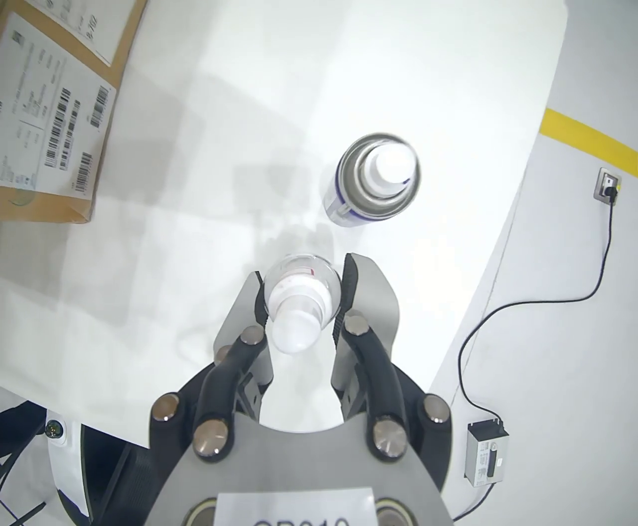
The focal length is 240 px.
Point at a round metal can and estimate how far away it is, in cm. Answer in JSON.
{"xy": [376, 183], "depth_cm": 10.9}
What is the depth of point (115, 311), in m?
0.227
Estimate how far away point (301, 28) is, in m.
0.194
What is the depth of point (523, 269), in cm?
77.8
